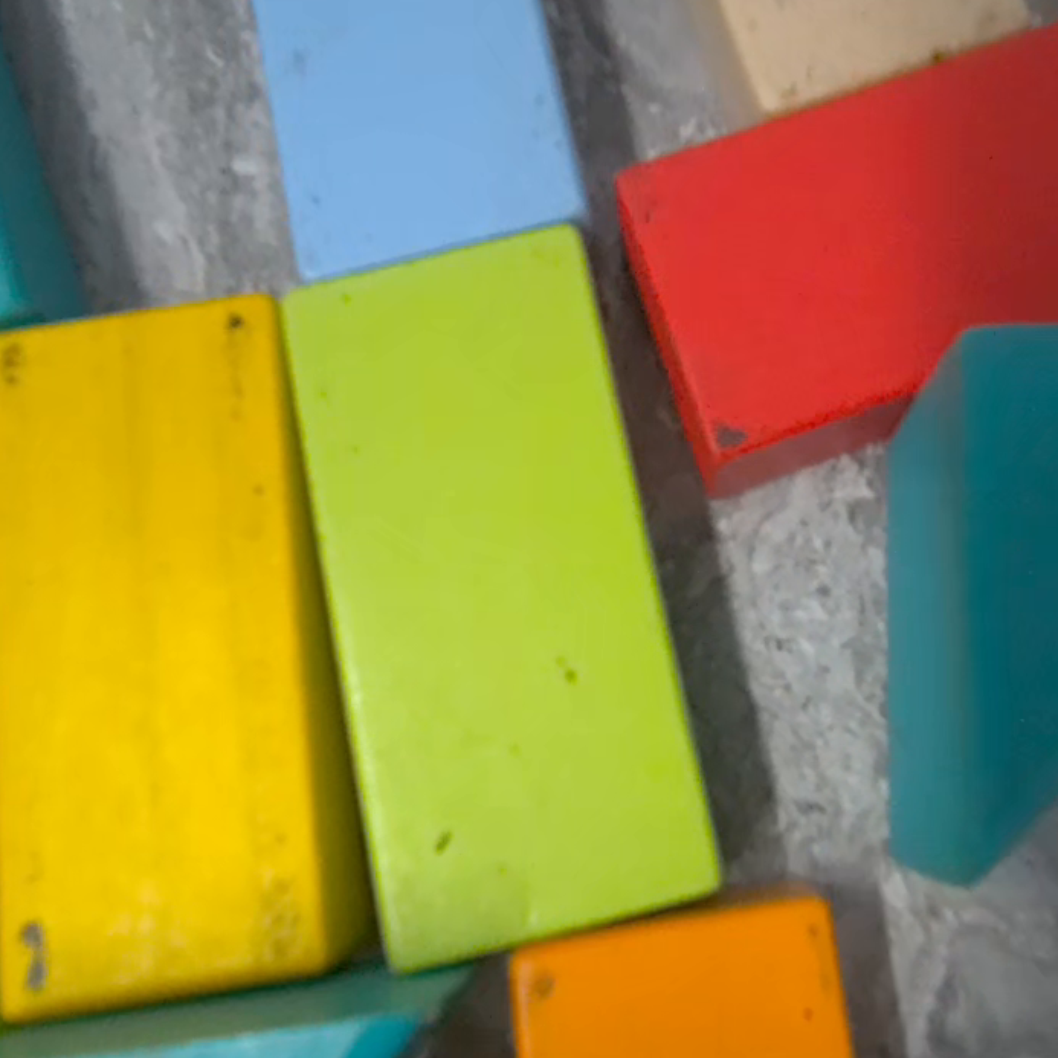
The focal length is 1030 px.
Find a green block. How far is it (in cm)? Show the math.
Pixel: (498, 622)
Edges: (408, 263), (559, 933)
Span in pixels = √((559 - 408)² + (933 - 263)²) = 687 px
True span ≈ 5.5 cm
Distance from the camera = focal length × true span / span in pixels = 1030 × 5.5 / 687 = 8.2 cm
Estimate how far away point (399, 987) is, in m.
0.077
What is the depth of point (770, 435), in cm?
8.9
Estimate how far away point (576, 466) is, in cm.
8.8
